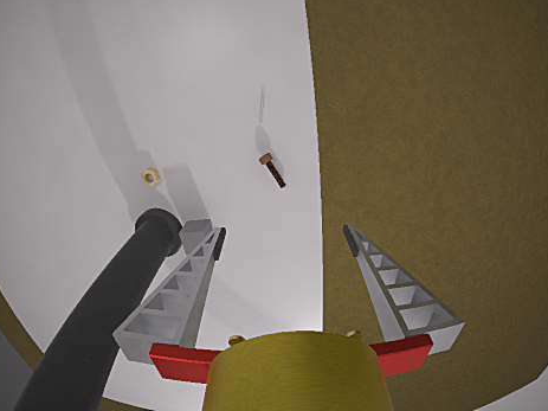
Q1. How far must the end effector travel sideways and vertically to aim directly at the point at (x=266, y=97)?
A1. Left 0.016 meters, up 0.062 meters.

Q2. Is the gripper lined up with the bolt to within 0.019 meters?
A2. No.

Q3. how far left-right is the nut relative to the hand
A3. Left 0.195 meters.

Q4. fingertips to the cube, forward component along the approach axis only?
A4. 0.208 meters.

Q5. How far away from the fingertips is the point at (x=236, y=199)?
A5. 0.274 meters.

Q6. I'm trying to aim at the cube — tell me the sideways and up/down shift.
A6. Left 0.127 meters, down 0.134 meters.

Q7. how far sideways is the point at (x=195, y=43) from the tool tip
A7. Left 0.118 meters.

